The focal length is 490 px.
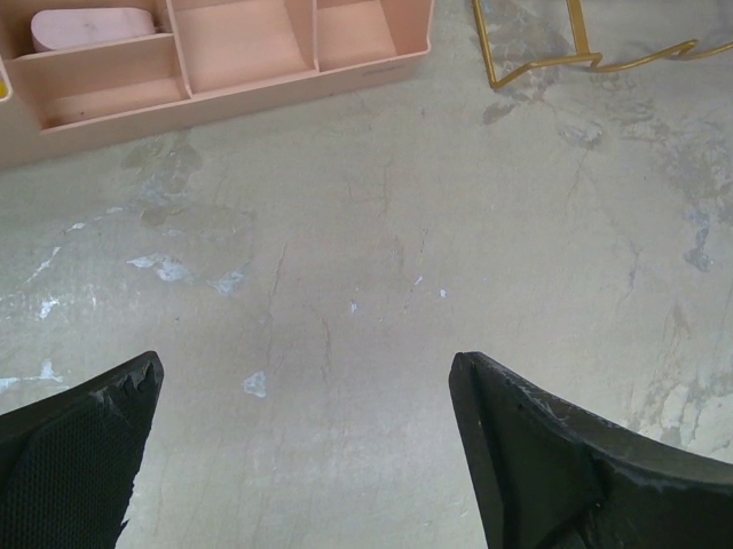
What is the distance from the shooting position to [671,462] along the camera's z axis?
7.4cm

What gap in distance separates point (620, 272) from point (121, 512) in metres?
0.43

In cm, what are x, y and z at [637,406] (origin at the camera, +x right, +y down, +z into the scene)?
(23.4, 11.5, 43.5)

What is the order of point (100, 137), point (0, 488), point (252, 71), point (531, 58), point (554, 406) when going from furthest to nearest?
point (531, 58), point (252, 71), point (100, 137), point (554, 406), point (0, 488)

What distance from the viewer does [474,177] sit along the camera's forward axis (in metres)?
0.39

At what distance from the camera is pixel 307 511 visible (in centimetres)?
32.9

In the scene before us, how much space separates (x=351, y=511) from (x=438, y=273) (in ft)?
0.59

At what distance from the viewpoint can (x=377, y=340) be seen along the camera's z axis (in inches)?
13.90

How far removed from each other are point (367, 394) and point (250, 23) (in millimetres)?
257

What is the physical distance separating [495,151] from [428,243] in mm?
96

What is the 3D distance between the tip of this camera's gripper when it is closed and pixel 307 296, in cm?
19.2

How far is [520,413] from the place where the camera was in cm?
11.1

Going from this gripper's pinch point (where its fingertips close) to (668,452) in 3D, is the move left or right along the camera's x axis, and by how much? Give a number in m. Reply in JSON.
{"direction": "right", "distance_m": 0.064}

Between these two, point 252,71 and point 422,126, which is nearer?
point 252,71

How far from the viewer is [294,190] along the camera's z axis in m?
0.34

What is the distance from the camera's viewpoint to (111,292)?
293 mm

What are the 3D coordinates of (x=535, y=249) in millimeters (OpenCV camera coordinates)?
(136, -20, 406)

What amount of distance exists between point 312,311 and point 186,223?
0.332 ft

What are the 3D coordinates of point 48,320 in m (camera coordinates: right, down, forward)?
(-0.189, 0.027, 0.280)

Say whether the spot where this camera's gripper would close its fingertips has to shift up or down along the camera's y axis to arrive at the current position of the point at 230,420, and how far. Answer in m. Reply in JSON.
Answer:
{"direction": "down", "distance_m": 0.068}

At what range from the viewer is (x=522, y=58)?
41.2 cm

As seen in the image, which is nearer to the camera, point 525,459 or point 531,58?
point 525,459

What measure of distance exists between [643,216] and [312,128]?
307 millimetres

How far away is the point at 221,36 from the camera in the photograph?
30.0cm

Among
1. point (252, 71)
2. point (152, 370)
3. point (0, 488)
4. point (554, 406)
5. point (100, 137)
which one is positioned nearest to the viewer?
point (0, 488)

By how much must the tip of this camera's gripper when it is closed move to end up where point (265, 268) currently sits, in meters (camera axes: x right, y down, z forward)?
(-0.053, -0.031, 0.180)

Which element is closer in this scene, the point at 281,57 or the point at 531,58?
the point at 281,57
